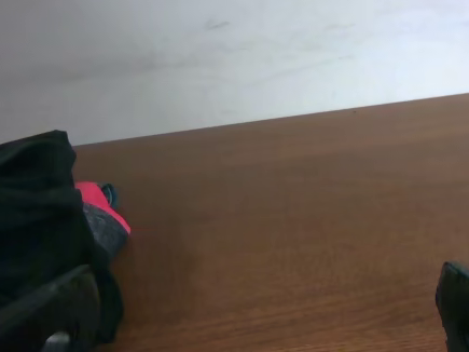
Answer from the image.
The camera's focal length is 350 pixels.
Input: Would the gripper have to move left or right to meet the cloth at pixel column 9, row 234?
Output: left
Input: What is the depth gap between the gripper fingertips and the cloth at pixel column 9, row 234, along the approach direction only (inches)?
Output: 5 inches
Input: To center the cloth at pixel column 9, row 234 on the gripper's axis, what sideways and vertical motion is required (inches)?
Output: 7 inches left, then 3 inches down
